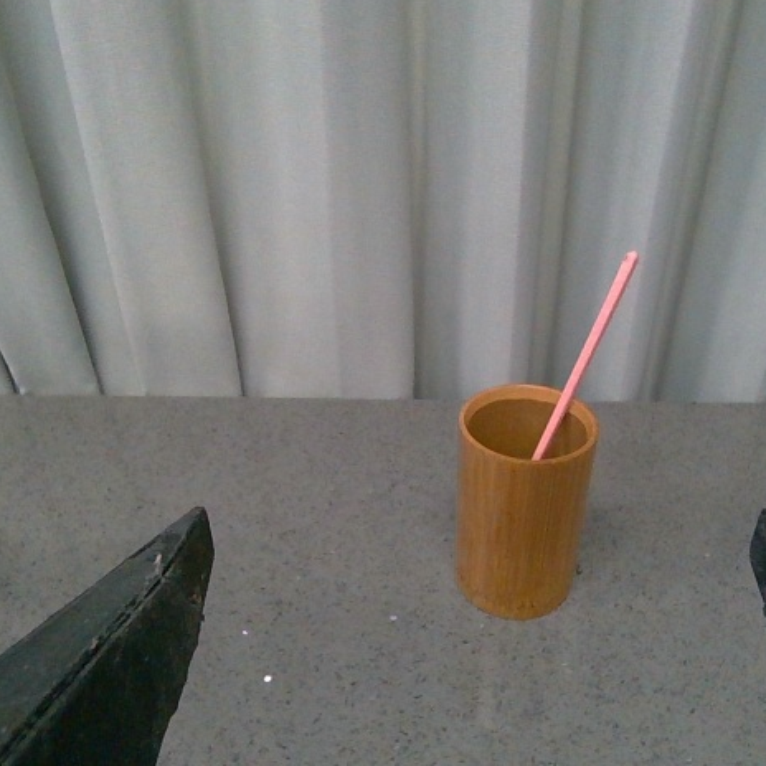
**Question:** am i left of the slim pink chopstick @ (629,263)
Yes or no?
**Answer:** yes

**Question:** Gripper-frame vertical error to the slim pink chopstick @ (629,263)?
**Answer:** down 65 millimeters

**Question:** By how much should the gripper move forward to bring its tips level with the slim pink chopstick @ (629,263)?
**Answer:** 293 millimeters

